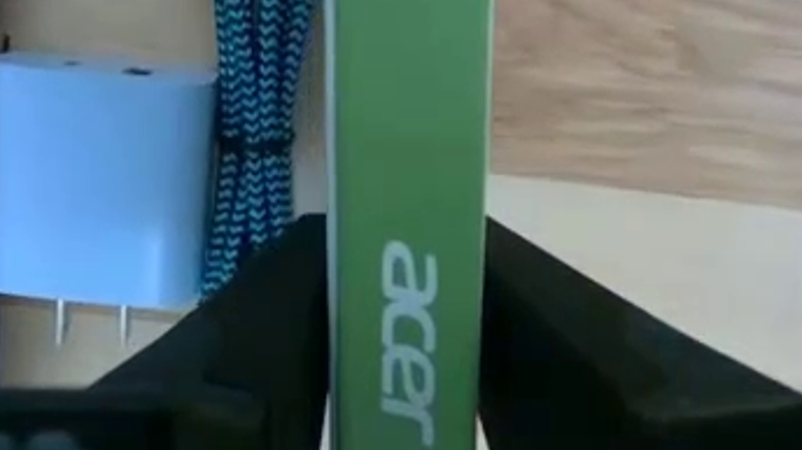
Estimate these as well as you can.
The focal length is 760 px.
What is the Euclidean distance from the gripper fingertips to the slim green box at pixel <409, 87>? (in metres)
~0.043 m
